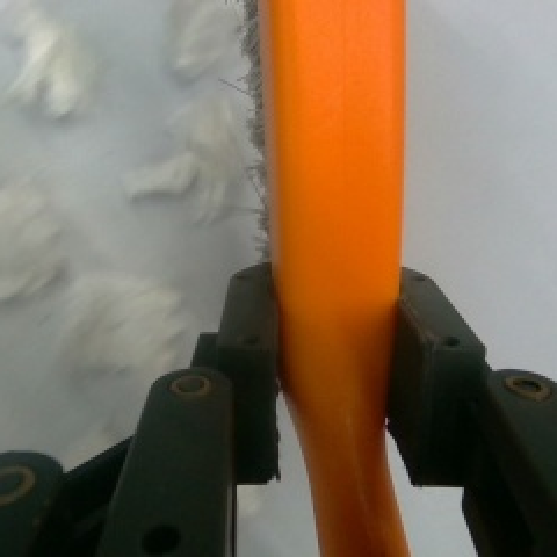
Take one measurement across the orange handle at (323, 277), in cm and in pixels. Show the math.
Actual size ≈ 2.2 cm
Edges: (274, 278), (397, 277)
Size in pixels = √((397 - 274)² + (278 - 277)²) = 123 px
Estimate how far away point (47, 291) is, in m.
0.18
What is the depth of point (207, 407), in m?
0.07
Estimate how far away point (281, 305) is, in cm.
9.2
